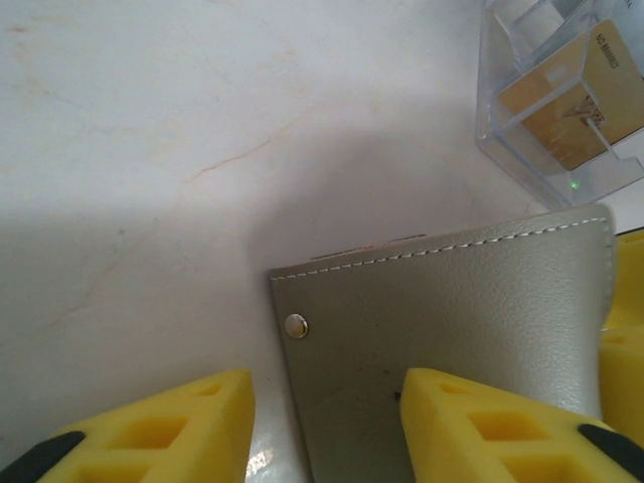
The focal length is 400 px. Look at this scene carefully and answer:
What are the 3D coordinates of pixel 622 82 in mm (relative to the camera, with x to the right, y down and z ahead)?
(150, -79, 196)

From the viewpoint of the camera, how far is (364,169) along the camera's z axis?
140 mm

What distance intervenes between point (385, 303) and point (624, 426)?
2.32 inches

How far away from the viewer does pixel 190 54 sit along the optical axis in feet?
0.34

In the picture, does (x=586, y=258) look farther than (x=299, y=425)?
No

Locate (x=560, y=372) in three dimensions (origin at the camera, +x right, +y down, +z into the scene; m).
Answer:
(0.050, 0.028, 0.082)

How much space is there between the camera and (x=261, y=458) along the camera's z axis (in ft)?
0.33

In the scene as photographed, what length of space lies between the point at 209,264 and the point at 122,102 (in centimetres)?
4.3

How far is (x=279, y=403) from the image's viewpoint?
106mm

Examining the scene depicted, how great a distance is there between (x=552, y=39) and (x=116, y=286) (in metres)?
0.22

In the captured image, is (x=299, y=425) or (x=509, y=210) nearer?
(x=299, y=425)

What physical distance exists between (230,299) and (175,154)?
0.04 meters

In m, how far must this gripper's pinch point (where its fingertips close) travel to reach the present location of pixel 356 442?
0.02

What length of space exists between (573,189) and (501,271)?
21.6cm

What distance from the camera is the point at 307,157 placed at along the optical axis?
0.12m

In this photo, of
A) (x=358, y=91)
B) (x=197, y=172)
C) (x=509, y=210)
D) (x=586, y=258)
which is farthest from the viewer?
(x=509, y=210)

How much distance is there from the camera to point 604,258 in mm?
81

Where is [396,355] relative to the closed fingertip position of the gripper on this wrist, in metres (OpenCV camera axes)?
(0.016, -0.008, 0.000)

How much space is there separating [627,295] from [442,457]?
14.3 cm

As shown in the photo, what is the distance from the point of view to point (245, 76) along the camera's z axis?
0.372 ft

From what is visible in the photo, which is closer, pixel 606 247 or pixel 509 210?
pixel 606 247

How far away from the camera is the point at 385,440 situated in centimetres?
9.8

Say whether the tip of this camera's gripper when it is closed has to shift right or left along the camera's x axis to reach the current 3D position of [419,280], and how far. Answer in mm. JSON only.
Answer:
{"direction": "right", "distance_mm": 20}

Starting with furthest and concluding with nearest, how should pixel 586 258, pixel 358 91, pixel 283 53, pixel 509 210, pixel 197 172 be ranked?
pixel 509 210 → pixel 358 91 → pixel 283 53 → pixel 197 172 → pixel 586 258

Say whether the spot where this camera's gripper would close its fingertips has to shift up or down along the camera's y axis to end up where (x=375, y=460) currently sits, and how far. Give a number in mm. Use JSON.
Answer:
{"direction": "down", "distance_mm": 21}

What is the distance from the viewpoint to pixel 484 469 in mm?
53

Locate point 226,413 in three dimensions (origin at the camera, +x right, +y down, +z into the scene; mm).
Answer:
(-17, 31, 72)
